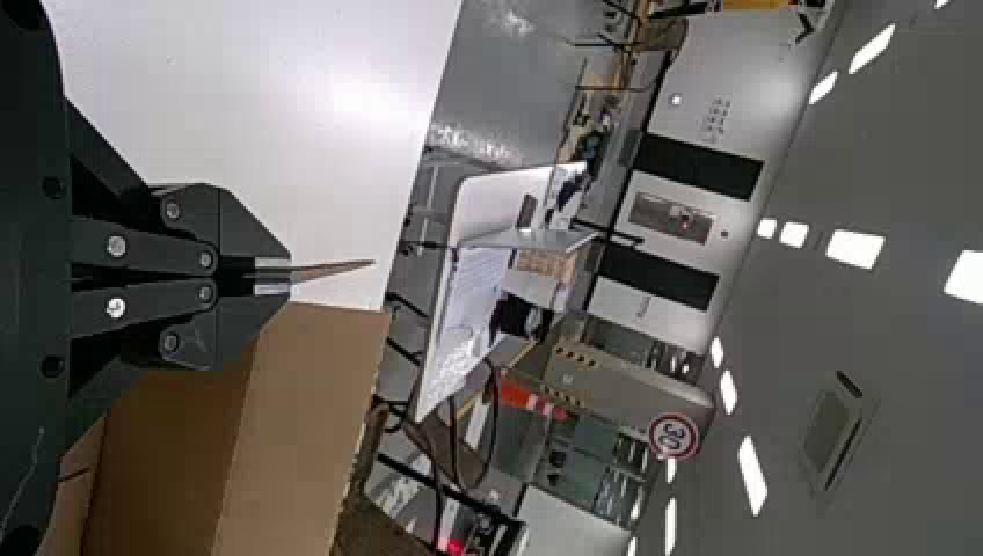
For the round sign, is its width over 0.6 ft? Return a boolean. true
